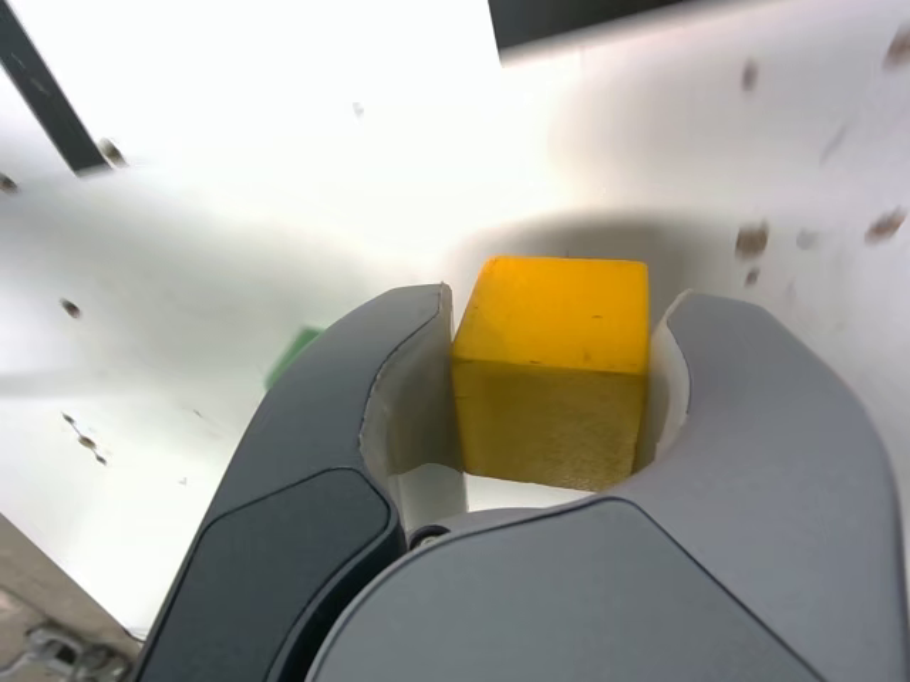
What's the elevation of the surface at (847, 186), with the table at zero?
0 millimetres.
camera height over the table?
195 millimetres.
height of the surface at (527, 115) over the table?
0 millimetres.
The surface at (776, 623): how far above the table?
165 millimetres.
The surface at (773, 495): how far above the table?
150 millimetres.
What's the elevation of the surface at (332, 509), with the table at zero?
156 millimetres.
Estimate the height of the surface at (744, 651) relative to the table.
168 millimetres.
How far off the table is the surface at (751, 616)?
165 millimetres.
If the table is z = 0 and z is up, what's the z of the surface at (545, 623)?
168 millimetres.
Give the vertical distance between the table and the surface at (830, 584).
160 millimetres.
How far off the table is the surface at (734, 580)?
161 millimetres.
